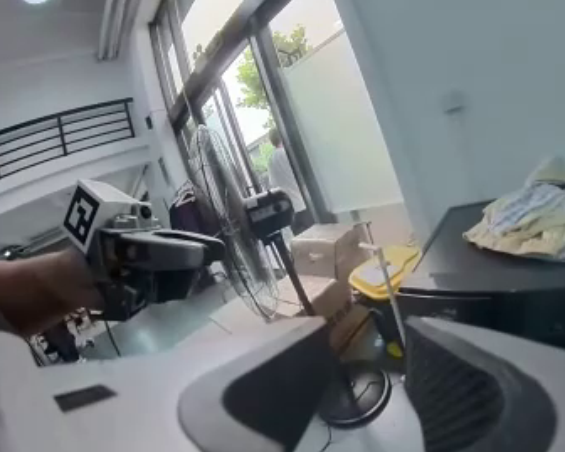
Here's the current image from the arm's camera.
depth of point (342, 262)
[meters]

1.547 meters

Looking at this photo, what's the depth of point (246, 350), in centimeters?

7.5 centimeters

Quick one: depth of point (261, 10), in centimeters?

172.9 centimeters

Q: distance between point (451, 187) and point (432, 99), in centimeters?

41.5 centimeters

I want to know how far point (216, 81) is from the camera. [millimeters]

2676 millimeters

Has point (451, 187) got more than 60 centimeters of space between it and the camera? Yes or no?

Yes

